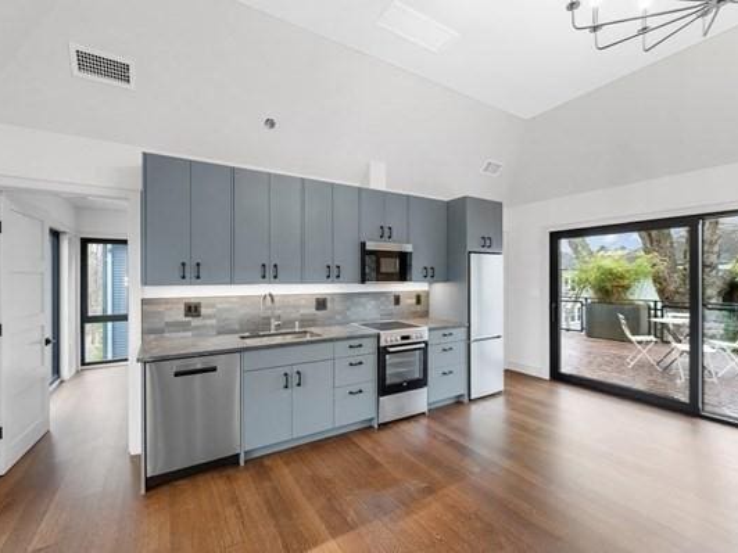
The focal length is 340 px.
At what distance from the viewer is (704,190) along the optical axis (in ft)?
11.7

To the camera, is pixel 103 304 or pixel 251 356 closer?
pixel 251 356

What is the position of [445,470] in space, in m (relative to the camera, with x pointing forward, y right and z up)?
(2.68, 0.60, -1.52)

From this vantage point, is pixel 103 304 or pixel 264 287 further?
pixel 103 304

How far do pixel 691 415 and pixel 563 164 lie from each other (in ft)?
10.3

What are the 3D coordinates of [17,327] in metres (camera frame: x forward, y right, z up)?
(2.71, -2.84, -0.41)

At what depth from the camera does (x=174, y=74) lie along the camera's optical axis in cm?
257

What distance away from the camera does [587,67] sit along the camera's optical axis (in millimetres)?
3112

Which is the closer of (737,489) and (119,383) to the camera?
(737,489)

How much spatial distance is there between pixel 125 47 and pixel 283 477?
3.30 metres

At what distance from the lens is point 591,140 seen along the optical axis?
394 cm

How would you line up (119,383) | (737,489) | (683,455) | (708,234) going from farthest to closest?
(119,383)
(708,234)
(683,455)
(737,489)

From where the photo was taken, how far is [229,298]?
3.31m

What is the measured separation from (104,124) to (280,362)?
93.0 inches

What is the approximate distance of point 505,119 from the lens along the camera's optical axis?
4035 millimetres

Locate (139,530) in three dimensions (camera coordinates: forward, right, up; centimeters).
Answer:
(202, -138, -152)

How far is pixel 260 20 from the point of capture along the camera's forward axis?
247 centimetres

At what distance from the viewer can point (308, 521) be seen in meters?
2.13

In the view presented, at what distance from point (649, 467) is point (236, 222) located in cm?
392

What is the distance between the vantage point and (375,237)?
380 cm

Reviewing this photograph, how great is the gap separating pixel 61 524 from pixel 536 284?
216 inches

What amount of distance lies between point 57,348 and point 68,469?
300cm

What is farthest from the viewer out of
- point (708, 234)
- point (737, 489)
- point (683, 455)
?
point (708, 234)
